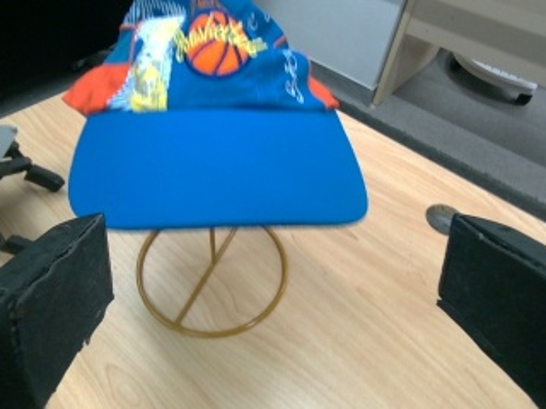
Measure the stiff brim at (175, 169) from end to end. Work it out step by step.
True size ≈ 13.6 cm
Edge pixels: (70, 172), (356, 164)
Apparent size = √((356 − 70)² + (172 − 164)²) = 286 px
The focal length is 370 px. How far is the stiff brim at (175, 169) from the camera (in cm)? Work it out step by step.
Distance = focal length × true size / apparent size = 370 × 13.6 / 286 = 17.6 cm
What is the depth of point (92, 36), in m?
1.63
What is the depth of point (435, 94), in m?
1.66
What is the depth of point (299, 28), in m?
1.64
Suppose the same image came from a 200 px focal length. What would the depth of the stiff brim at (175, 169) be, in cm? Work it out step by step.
Distance = focal length × true size / apparent size = 200 × 13.6 / 286 = 9.5 cm
